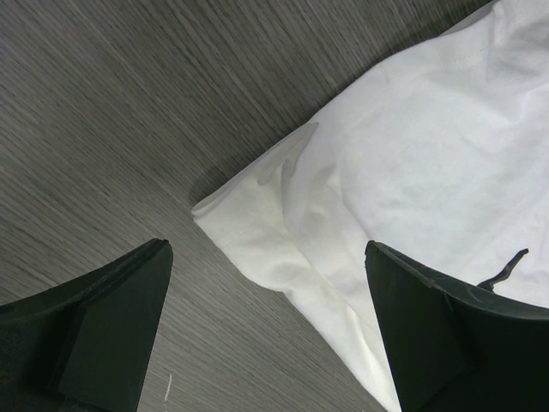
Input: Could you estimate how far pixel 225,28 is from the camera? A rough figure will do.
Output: 16 cm
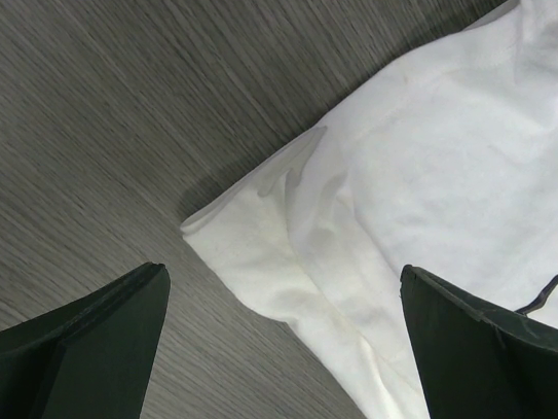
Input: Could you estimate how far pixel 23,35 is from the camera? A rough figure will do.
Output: 16 cm
